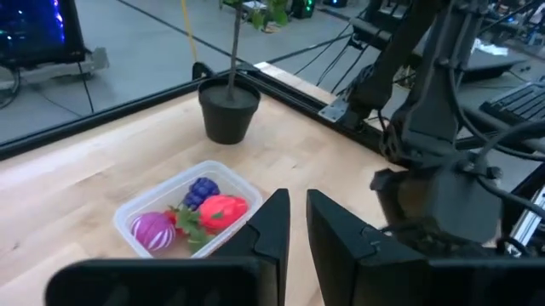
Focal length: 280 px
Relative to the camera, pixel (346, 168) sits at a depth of 587 mm.
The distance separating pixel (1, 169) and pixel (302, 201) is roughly 473 mm.
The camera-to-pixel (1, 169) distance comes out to 413 mm.
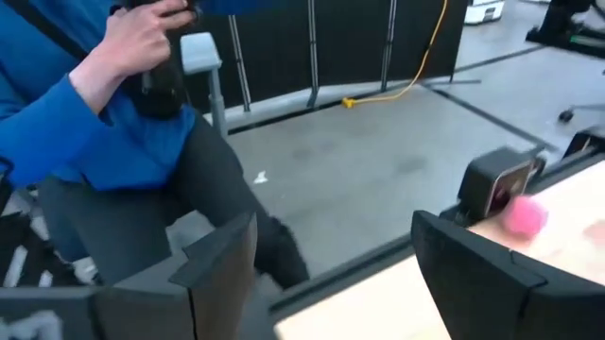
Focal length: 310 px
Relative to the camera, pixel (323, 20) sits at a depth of 1965 mm.
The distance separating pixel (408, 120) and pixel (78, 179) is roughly 1768 mm.
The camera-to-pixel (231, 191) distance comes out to 729 mm.
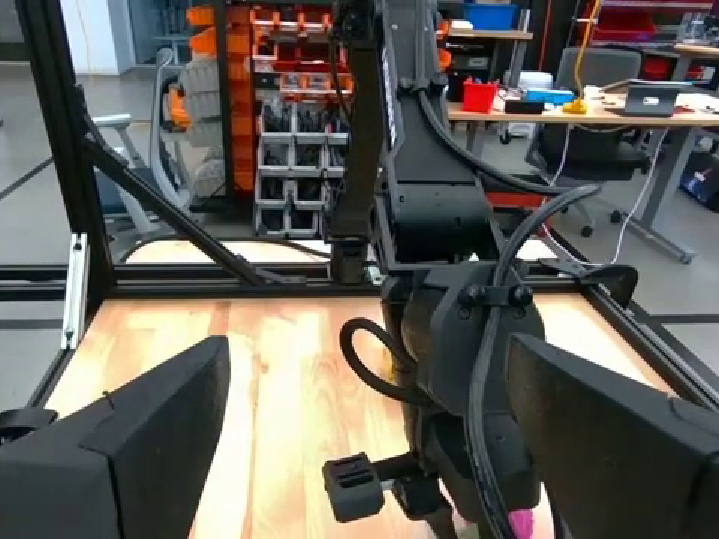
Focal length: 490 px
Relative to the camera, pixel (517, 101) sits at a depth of 2268 mm.
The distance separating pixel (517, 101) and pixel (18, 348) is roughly 2330 mm.
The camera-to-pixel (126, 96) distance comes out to 4107 mm.
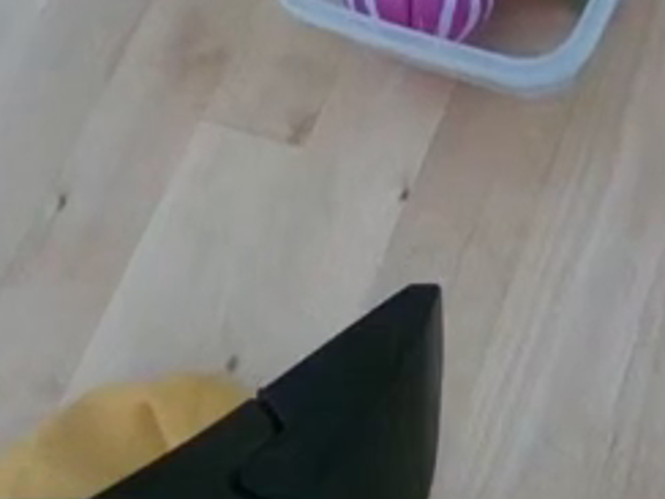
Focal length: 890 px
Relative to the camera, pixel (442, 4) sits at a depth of 292 mm.
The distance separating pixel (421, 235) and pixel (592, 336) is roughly 71 mm.
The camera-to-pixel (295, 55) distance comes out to 359 mm.
